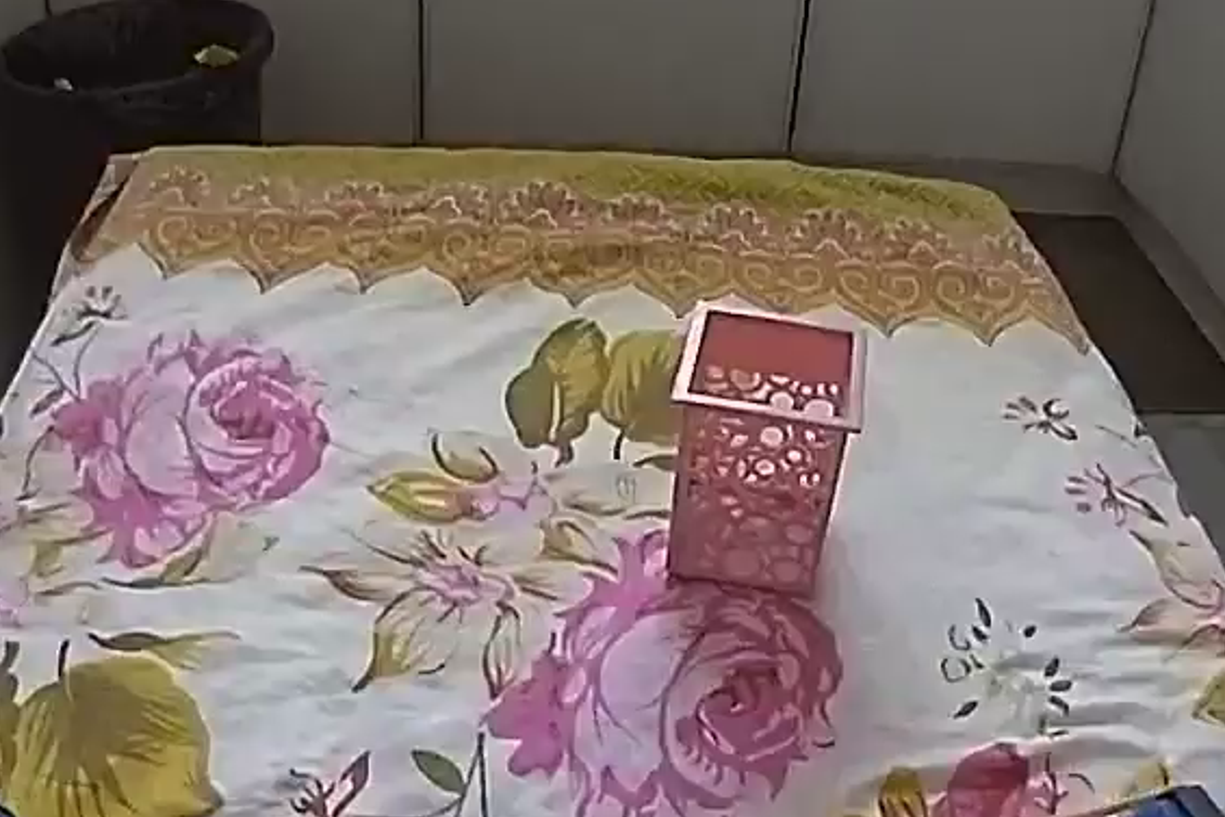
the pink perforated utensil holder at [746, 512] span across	6.9 centimetres
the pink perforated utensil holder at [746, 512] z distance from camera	57.6 centimetres
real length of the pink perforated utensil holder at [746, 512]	12.1 centimetres
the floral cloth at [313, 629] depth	56.4 centimetres
